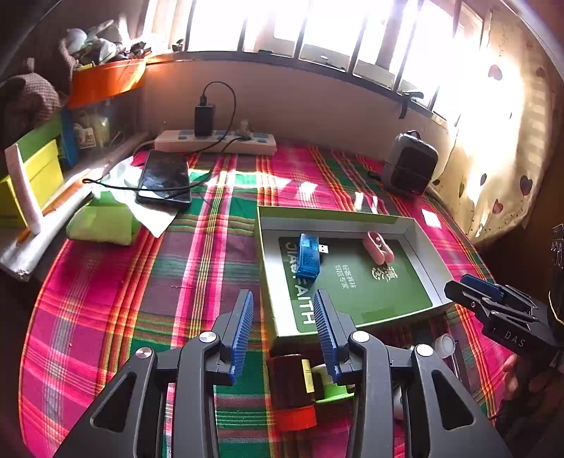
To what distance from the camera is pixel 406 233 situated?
30.7 centimetres

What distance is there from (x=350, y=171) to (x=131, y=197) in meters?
0.433

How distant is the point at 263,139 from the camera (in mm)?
428

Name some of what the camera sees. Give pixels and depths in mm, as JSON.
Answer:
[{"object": "pink clip", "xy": [379, 247], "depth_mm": 260}, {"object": "shallow green-and-white box", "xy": [353, 217], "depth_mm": 269}, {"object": "phone", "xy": [164, 181], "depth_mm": 264}, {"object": "red cap", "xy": [296, 419], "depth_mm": 105}, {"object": "blue USB tester", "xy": [308, 255], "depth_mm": 225}]

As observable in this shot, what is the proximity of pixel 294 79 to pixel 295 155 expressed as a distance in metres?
0.205

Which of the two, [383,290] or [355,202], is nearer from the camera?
[383,290]

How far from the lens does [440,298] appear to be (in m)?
0.233

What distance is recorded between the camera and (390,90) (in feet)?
1.409

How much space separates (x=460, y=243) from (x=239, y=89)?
24.61 inches

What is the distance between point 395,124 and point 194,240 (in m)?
0.598

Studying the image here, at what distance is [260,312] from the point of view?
0.613 feet

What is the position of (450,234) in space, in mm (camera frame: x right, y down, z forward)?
(372, -11, 371)

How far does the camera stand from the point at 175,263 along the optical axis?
0.671ft

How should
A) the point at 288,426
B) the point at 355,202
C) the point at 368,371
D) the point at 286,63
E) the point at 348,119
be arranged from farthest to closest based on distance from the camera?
the point at 348,119 → the point at 286,63 → the point at 355,202 → the point at 288,426 → the point at 368,371

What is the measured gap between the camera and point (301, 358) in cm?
13.6

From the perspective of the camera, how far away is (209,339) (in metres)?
0.075

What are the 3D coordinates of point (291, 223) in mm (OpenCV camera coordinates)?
(13, -19, 261)

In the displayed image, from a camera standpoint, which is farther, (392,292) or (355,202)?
(355,202)
